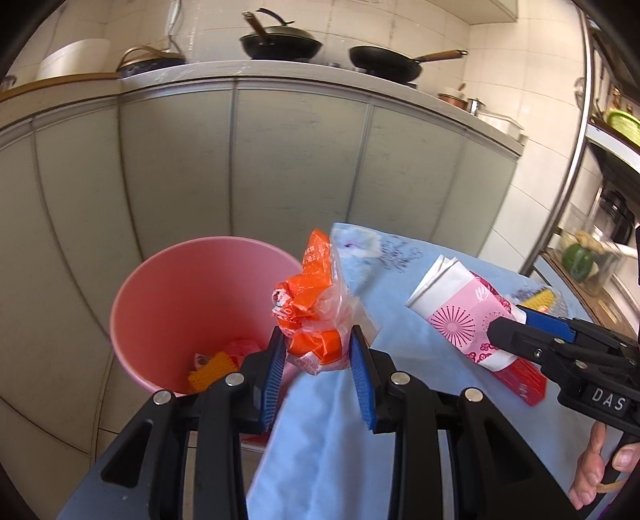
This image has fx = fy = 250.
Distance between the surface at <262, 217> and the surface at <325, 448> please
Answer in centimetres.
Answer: 74.1 centimetres
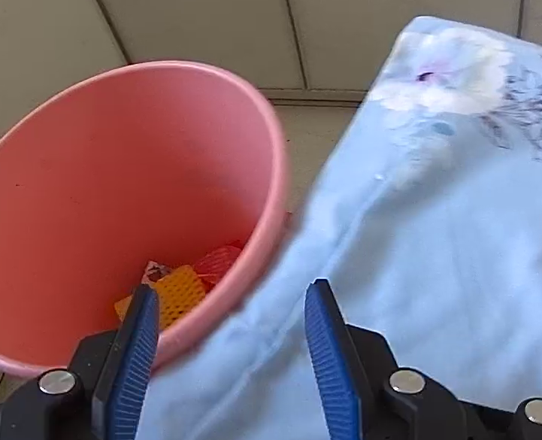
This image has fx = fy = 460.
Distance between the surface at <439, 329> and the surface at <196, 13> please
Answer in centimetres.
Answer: 76.6 centimetres
